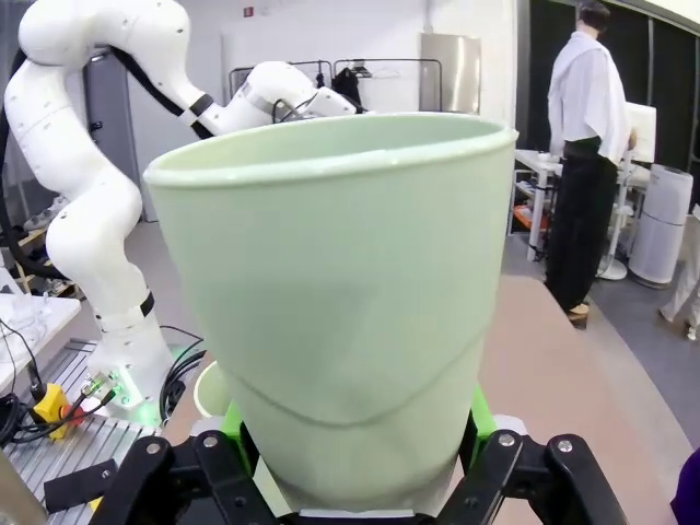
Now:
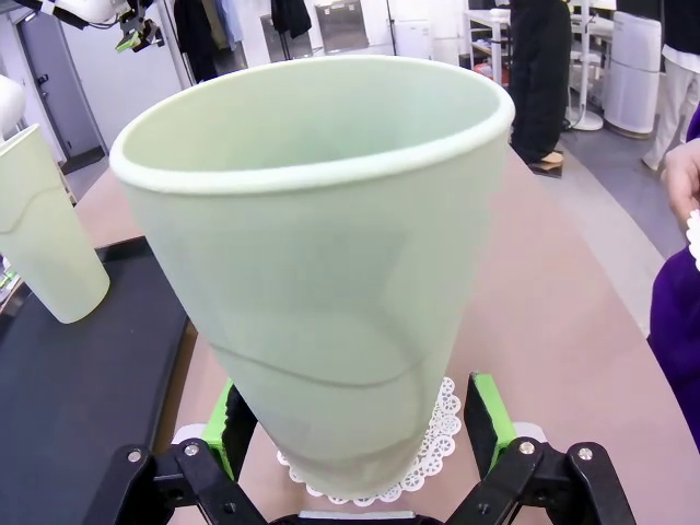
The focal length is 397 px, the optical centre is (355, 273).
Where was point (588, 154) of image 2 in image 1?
[611, 304]
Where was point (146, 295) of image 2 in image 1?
hidden
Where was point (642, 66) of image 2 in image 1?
[670, 219]
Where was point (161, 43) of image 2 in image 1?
hidden
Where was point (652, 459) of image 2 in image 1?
out of view
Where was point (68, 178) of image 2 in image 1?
hidden
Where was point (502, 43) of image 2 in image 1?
[546, 189]
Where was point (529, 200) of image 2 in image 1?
[624, 439]
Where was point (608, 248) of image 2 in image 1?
[623, 401]
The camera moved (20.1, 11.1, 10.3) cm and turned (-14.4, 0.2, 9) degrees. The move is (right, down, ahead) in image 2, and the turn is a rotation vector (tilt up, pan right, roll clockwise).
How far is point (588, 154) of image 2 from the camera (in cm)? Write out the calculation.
Same point in image 1: (611, 304)
Lens distortion: too large to triangulate
Estimated depth ≈ 199.3 cm
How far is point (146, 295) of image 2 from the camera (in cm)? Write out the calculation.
Same point in image 1: hidden, so can't triangulate
Estimated depth ≈ 29.0 cm
